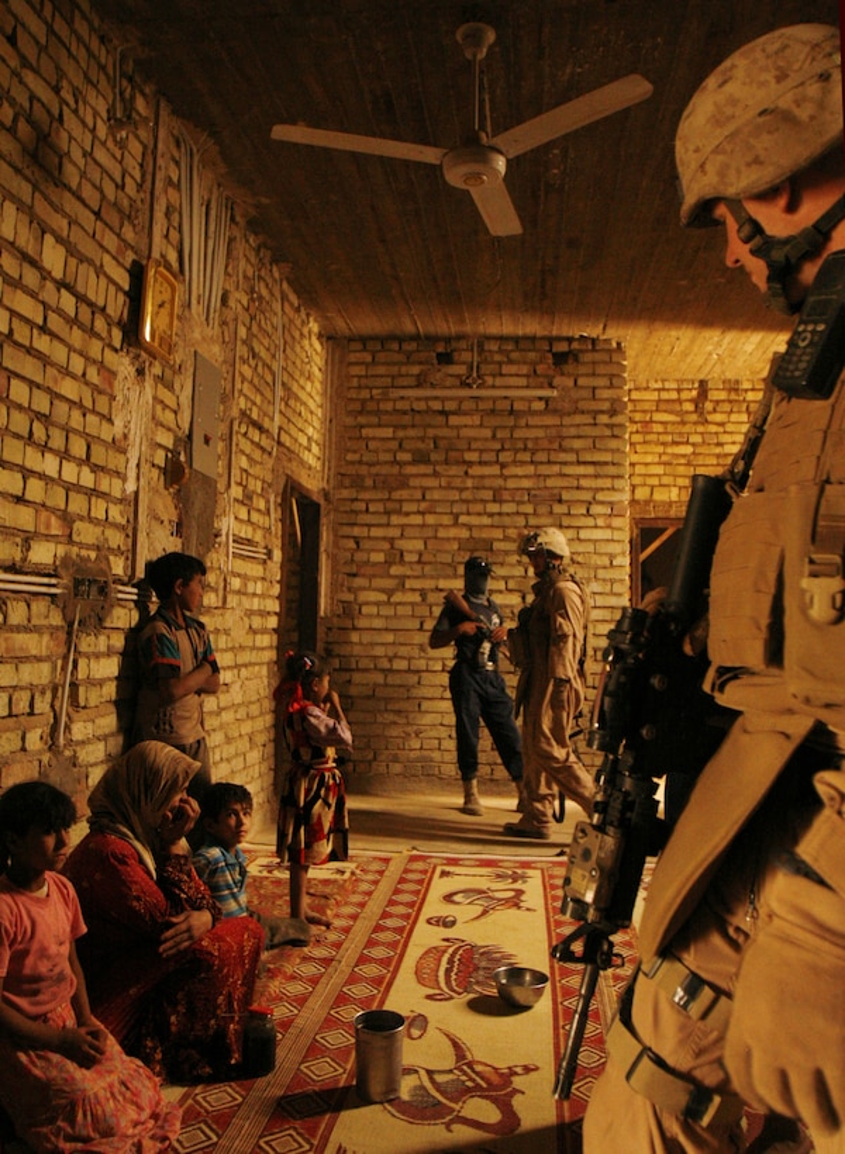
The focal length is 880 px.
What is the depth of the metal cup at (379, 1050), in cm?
243.9
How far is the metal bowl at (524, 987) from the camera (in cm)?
311.4
